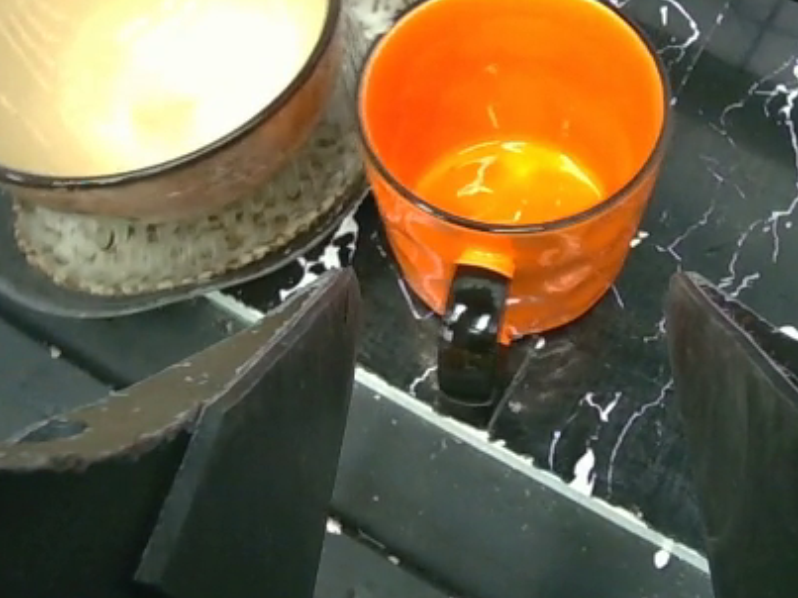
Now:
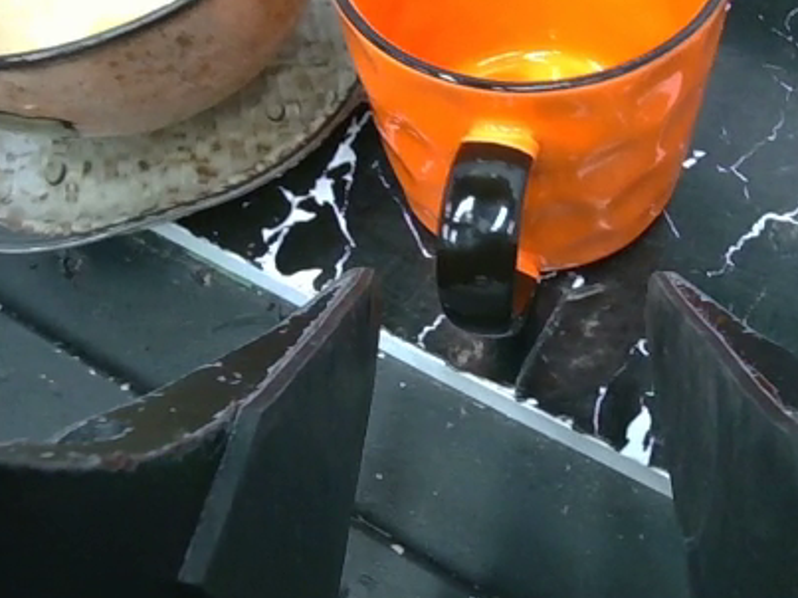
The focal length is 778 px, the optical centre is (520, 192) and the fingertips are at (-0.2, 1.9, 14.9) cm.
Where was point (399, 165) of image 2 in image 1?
[395, 242]
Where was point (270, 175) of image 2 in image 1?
[290, 252]
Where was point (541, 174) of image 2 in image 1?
[516, 281]
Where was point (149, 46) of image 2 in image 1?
[207, 167]
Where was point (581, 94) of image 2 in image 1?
[552, 233]
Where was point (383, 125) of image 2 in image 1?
[383, 211]
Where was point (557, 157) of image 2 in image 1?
[529, 268]
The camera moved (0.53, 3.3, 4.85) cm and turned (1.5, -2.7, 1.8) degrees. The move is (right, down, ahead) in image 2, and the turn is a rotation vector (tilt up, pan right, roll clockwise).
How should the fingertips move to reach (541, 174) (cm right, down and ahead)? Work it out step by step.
Same point in image 1: (516, 281)
Lens distortion: small
With the camera's turn undone = (516, 281) rotated by (-1.5, 2.7, -1.8) degrees = (556, 301)
Parallax in y = 301 - 174 = 127 px
Pixels from centre = 301 - 192 = 109 px
Depth = (focal length * move down - pixels from centre * move ahead) / parallax = (778 * 3.3 - 109 * 4.85) / 127 = (2567.4 - 528.65) / 127 = 2038.75 / 127 = 16.1 cm
Right of the camera = (x - centre x) * depth / focal length = (541 - 520) * 16.1 / 778 = 0.4 cm
Down from the camera = (y - centre y) * depth / focal length = (174 - 192) * 16.1 / 778 = -0.4 cm
From the fingertips = (right, down, depth) - fingertips = (0.4, -0.4, 16.1) - (-0.2, 1.9, 14.9) = (0.6, -2.3, 1.2) cm
Would closing now pinch that exact spot? no
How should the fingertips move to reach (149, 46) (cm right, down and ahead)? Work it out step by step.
Same point in image 1: (207, 167)
Lens distortion: small
With the camera's turn undone = (207, 167) rotated by (-1.5, 2.7, -1.8) degrees = (249, 197)
Parallax in y = 197 - 46 = 151 px
Pixels from centre = 197 - 192 = 5 px
Depth = (focal length * move down - pixels from centre * move ahead) / parallax = (778 * 3.3 - 5 * 4.85) / 151 = (2567.4 - 24.25) / 151 = 2543.15 / 151 = 16.8 cm
Right of the camera = (x - centre x) * depth / focal length = (149 - 520) * 16.8 / 778 = -8.0 cm
Down from the camera = (y - centre y) * depth / focal length = (46 - 192) * 16.8 / 778 = -3.2 cm
From the fingertips = (right, down, depth) - fingertips = (-8.0, -3.2, 16.8) - (-0.2, 1.9, 14.9) = (-7.8, -5.1, 1.9) cm
Would closing now pinch that exact spot? no
